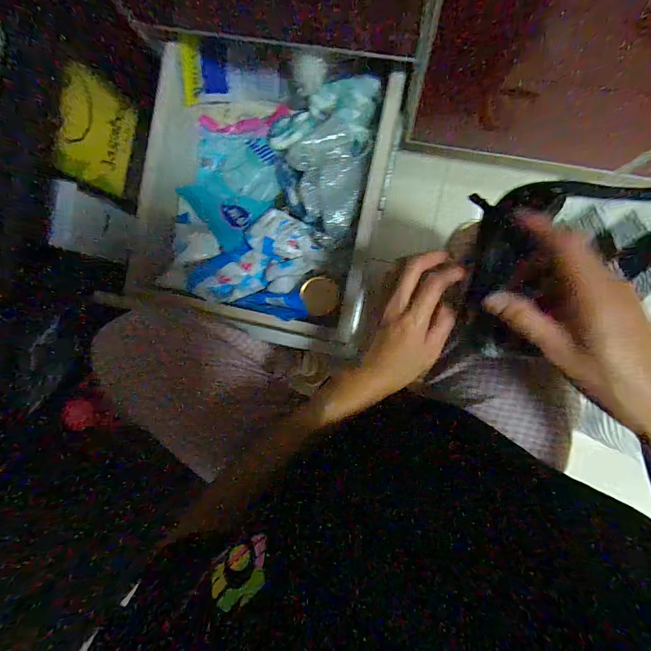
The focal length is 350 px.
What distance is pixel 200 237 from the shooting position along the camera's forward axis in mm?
617

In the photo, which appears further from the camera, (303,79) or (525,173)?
(525,173)

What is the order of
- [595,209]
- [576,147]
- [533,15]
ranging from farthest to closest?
[576,147] → [533,15] → [595,209]

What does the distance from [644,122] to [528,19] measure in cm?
24.6

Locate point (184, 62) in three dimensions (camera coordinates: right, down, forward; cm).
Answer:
(-23.7, -44.2, 59.6)

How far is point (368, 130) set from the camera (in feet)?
1.89

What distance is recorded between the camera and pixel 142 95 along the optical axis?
2.238 ft

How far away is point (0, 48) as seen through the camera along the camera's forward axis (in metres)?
0.43

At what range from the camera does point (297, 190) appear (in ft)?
1.97

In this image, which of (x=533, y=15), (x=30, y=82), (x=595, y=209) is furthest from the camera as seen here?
(x=533, y=15)

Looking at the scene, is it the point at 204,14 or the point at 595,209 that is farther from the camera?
the point at 204,14

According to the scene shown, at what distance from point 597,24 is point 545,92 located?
10.1cm

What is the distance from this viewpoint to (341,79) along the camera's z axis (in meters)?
0.57

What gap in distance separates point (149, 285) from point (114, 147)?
1.083 ft

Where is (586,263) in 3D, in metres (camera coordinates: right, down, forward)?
(0.190, -0.045, 0.257)

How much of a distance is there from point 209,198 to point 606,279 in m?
0.59

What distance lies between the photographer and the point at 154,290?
21.70 inches

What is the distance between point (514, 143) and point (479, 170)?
7.5 cm

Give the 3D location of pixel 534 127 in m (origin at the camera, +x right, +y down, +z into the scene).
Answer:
(0.390, -0.370, 0.662)

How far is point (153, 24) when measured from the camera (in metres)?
0.55

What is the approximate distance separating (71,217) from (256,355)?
0.40m

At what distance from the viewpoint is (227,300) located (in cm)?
59.9

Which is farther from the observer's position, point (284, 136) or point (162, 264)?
point (284, 136)
